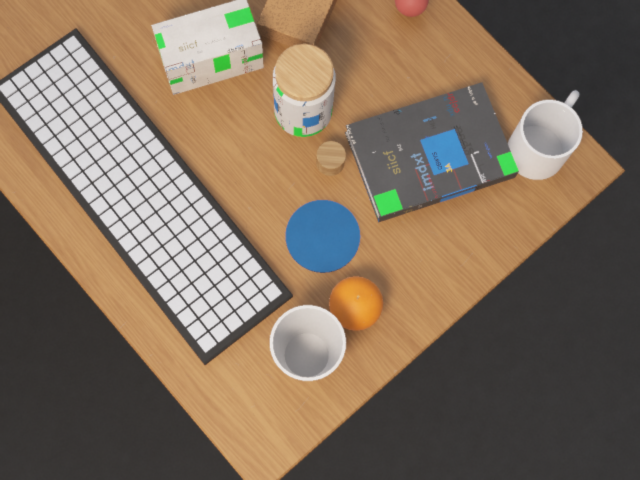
- I'd like the distance from the camera to the book at column 430, row 151. Measure in m.
- Approximately 1.24 meters.
- Is the point at column 205, row 362 more than 3 meters from where the picture was taken?
- No.
- Are the camera and the cylinder at column 330, row 158 separated by more than 0.6 meters?
- Yes.
- The point at column 189, row 248 is how far from the camera (m)?
- Approximately 1.21 meters.
